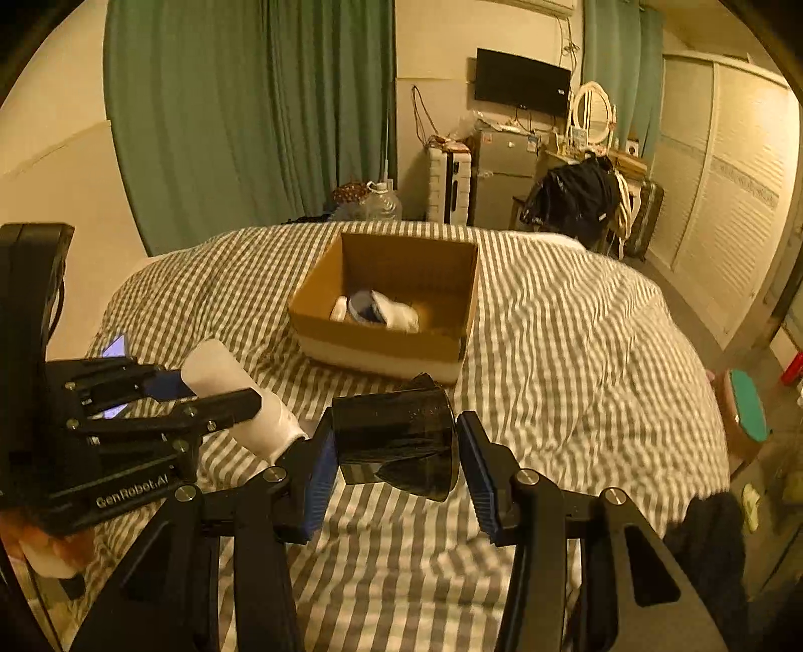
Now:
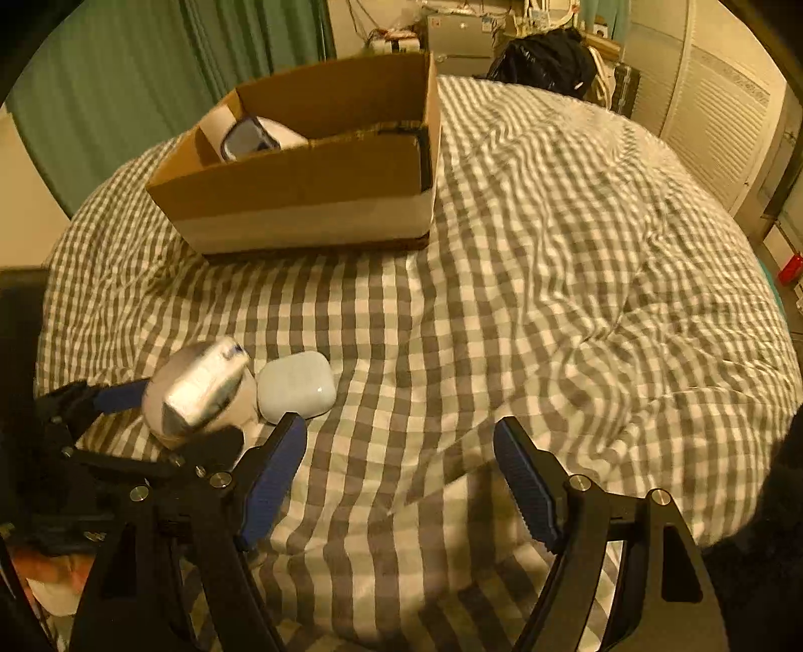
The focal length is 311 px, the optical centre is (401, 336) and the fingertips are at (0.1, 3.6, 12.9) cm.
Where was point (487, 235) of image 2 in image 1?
[490, 386]
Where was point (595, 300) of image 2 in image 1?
[552, 427]
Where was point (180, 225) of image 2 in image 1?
[304, 339]
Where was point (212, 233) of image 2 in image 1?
[324, 351]
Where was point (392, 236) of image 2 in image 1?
[436, 380]
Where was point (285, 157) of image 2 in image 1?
[389, 333]
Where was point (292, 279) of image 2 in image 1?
[373, 392]
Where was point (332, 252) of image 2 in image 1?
[399, 382]
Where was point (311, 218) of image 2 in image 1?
[392, 363]
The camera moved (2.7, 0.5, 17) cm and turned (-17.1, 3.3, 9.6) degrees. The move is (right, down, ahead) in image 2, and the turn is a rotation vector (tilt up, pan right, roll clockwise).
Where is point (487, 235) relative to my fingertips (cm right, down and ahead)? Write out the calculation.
Match in image 1: (490, 386)
Lens distortion: too large to triangulate
Depth ≈ 20.8 cm
Right of the camera ≈ 6.2 cm
Down from the camera ≈ -7.2 cm
Offset = (right, down, depth) − fingertips = (6.2, -7.2, 20.8) − (0.1, 3.6, 12.9) = (6.1, -10.8, 7.9) cm
Would the fingertips close on that exact spot? no
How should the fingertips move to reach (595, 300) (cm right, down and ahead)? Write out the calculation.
Match in image 1: (552, 427)
Lens distortion: large, but it has little effect on this depth
Without the rotation = (552, 427) rotated by (17.1, -3.3, -9.6) degrees = (531, 308)
Parallax in x = 531 − 595 = -64 px
Pixels from centre = 531 − 401 = 130 px
Depth = (focal length × move right − pixels from centre × move ahead) / parallax = (311 × 2.7 − 130 × 17) / (-64) = (839.7 − 2210) / (-64) = -1370.3 / (-64) = 21.4 cm
Right of the camera ≈ 15.7 cm
Down from the camera ≈ -2.9 cm
Offset = (right, down, depth) − fingertips = (15.7, -2.9, 21.4) − (0.1, 3.6, 12.9) = (15.6, -6.5, 8.5) cm
Would the fingertips close on that exact spot? no
